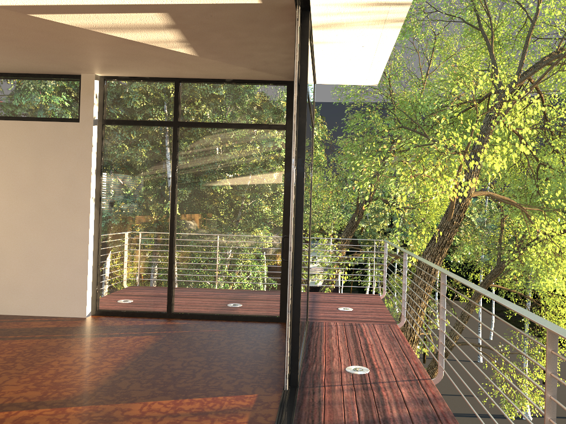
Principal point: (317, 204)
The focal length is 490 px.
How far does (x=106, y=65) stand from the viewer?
4.44m

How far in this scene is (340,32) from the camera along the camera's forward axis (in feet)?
12.4

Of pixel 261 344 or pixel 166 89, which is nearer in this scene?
pixel 261 344

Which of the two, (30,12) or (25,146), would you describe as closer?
(30,12)

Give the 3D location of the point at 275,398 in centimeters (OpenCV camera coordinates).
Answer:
(-26, 119, 300)

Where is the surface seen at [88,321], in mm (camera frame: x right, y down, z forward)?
(-2250, 1146, 4807)

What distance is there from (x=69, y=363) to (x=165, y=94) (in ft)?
9.05

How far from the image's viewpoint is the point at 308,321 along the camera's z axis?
5.03 m

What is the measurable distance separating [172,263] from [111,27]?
2563 millimetres

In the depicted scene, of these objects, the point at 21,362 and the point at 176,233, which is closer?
the point at 21,362

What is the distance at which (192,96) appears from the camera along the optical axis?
5.05 m

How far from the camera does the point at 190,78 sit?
198 inches

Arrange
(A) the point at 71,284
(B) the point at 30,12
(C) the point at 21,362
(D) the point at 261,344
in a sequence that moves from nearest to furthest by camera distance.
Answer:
(B) the point at 30,12
(C) the point at 21,362
(D) the point at 261,344
(A) the point at 71,284

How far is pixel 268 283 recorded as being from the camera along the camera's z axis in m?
5.02

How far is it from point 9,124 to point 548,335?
5.26 metres

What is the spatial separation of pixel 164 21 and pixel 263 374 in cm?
247

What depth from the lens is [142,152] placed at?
199 inches

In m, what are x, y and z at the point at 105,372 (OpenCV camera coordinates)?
(-1.46, 1.16, 3.37)

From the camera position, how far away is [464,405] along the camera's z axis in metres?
29.1

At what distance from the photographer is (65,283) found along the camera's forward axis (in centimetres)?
495

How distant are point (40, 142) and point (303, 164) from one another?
3261 millimetres

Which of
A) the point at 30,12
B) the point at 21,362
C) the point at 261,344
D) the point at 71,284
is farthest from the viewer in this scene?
the point at 71,284

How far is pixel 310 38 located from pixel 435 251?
203 inches
